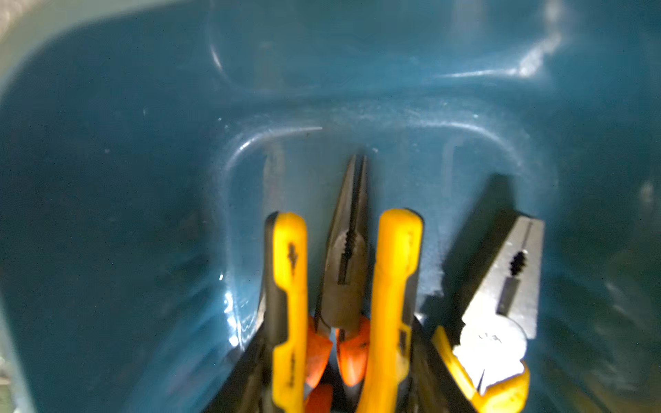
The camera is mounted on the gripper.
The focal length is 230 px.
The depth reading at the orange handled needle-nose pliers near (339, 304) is 9 cm.
